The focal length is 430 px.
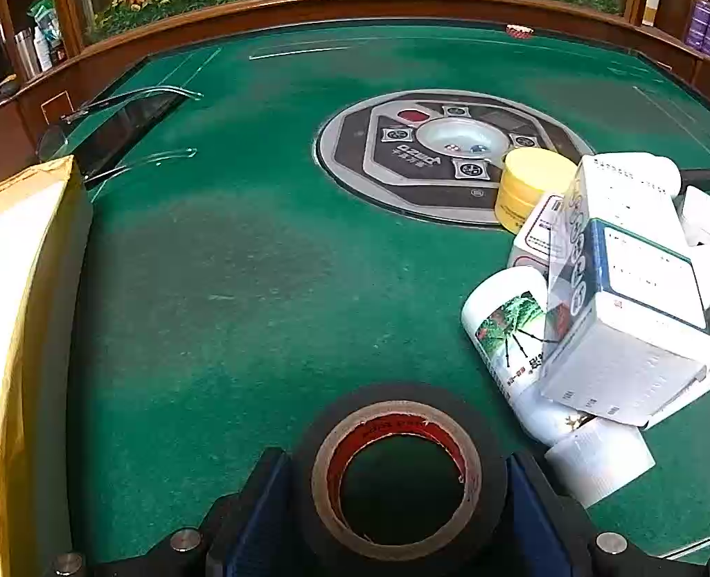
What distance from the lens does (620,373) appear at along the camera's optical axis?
83 millimetres

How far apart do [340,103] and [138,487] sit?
11.81 inches

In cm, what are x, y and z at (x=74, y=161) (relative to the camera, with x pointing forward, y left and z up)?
(21.3, 17.3, 8.4)

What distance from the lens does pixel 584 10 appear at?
98.6 centimetres

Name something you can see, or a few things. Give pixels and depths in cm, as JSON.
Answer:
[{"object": "green felt table", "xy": [237, 284], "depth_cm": 18.7}, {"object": "red-printed cardboard core", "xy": [400, 481], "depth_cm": 12.2}]

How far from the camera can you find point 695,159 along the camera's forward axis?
0.275 m

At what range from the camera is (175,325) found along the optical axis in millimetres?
173

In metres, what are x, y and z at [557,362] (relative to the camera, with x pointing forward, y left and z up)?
(0.093, -0.048, -0.017)

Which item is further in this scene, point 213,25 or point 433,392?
point 213,25

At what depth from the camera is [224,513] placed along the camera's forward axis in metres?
0.083

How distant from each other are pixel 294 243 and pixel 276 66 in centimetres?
31.2

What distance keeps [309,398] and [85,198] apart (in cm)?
19.6

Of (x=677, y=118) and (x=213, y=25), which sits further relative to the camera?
(x=213, y=25)

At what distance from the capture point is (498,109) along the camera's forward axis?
0.308 meters

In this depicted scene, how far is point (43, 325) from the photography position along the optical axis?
0.446 feet

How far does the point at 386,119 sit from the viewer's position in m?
0.295

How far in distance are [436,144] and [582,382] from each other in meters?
0.210

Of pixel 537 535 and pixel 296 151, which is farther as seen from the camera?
pixel 296 151
